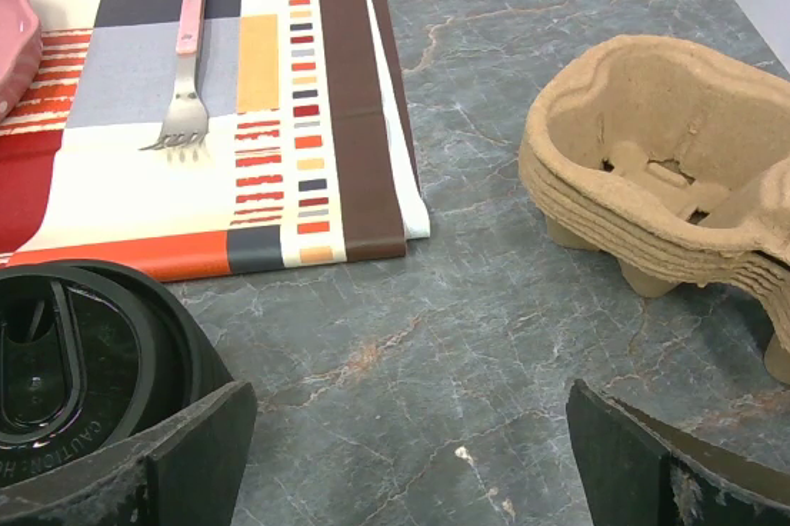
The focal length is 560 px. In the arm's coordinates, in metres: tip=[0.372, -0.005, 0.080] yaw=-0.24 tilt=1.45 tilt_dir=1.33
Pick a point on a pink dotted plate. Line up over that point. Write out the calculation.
Pink dotted plate: at (0, 20)
Where the gripper would land: (412, 477)
Gap right in the image ≈ -0.249 m
Gap up in the image ≈ 0.274 m
Image right, in the arm's axes = (cos(yaw), sin(yaw)) = (cos(-0.24), sin(-0.24)) = (0.971, -0.238)
Image up, in the arm's axes = (-sin(yaw), cos(yaw)) = (0.238, 0.971)
Move = gap right × image right + gap up × image up = -0.249 × (0.971, -0.238) + 0.274 × (0.238, 0.971) = (-0.177, 0.325) m
New position = tip + move = (0.372, -0.005) + (-0.177, 0.325) = (0.195, 0.320) m
Length of the move = √((-0.177)² + 0.325²) = 0.370 m
Lined up already (within 0.02 m)? 0.370 ≥ 0.02, so no
